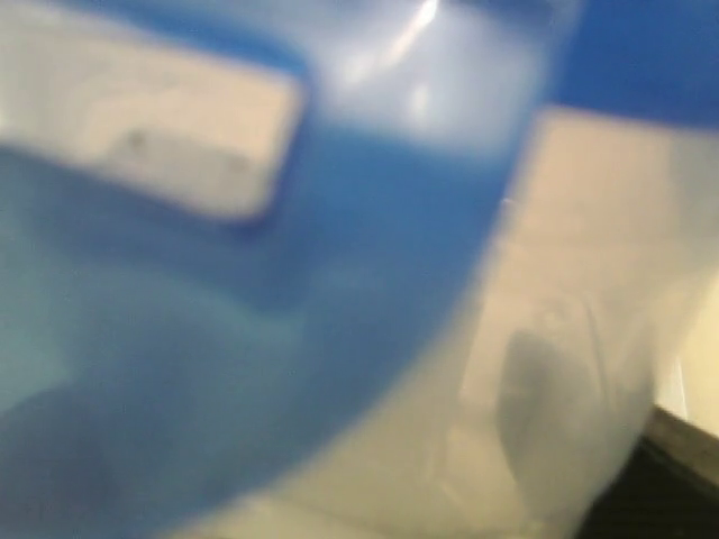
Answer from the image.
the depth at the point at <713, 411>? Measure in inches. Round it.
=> 9 inches
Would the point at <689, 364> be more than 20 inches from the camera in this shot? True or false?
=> false
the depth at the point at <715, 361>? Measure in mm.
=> 268 millimetres
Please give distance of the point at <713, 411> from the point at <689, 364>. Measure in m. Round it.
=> 0.03 metres
